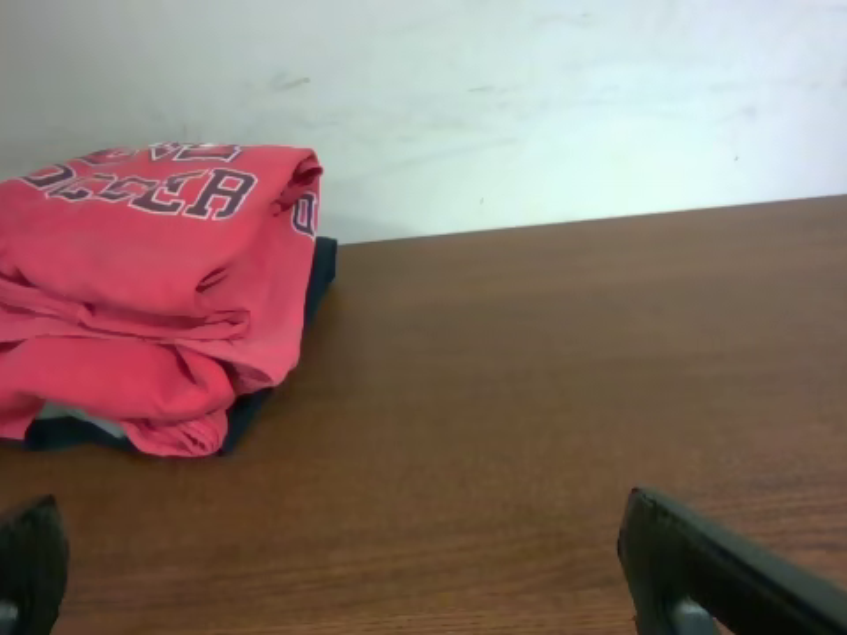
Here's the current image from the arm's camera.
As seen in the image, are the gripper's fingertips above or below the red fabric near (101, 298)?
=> below
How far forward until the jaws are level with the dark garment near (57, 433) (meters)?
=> 0.234 meters
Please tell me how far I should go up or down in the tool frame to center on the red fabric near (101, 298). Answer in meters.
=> down: 0.061 meters
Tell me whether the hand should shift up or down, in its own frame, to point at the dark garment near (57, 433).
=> down
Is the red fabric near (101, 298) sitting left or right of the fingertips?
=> left
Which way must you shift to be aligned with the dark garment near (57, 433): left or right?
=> left
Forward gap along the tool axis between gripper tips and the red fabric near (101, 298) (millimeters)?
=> 227 millimeters
